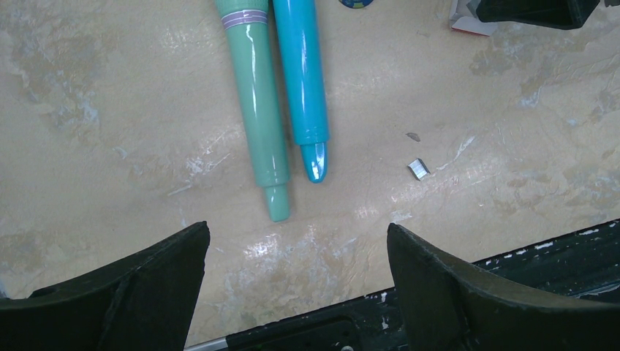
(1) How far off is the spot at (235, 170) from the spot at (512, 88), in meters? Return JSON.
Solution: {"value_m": 0.269}
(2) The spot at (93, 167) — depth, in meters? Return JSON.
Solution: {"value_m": 0.296}
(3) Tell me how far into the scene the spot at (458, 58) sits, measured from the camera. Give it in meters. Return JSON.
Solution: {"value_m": 0.283}
